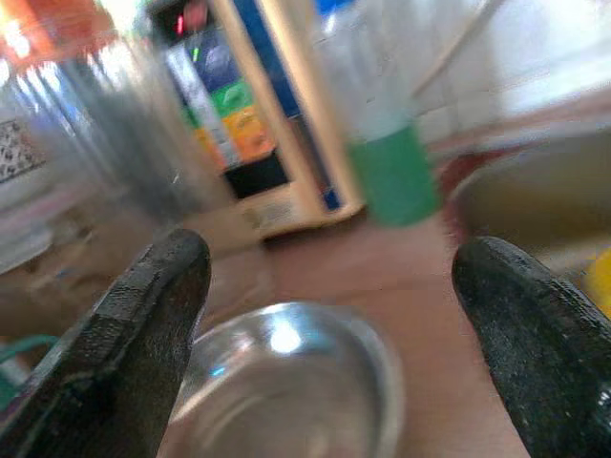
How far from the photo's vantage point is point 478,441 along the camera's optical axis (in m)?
0.16

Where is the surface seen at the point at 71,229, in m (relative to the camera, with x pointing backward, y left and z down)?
(-0.248, 0.155, 0.000)

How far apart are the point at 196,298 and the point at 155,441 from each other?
0.098 feet

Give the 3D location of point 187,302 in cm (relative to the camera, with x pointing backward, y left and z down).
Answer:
(-8.4, 2.7, 1.6)

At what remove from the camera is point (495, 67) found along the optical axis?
424mm

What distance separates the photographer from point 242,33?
0.907ft

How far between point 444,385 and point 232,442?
11.7cm

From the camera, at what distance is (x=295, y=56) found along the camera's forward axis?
279mm

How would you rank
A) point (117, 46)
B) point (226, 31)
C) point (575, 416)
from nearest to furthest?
point (575, 416) → point (117, 46) → point (226, 31)

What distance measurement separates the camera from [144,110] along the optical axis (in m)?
0.24

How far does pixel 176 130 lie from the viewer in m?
0.25

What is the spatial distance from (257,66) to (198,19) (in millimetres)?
53

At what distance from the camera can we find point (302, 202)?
1.111 ft

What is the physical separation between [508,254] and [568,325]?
0.076 ft

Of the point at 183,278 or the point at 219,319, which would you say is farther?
the point at 219,319

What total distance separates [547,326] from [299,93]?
0.26 m

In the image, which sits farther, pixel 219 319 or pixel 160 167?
pixel 219 319

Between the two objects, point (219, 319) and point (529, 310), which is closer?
point (529, 310)

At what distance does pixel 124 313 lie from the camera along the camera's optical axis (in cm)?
6.4

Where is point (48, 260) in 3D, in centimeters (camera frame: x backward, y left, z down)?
(-24.0, 16.5, 2.0)

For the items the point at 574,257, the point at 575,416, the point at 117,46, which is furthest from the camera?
the point at 574,257

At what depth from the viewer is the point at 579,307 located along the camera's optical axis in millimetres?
65

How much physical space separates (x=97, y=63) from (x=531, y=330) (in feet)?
0.82
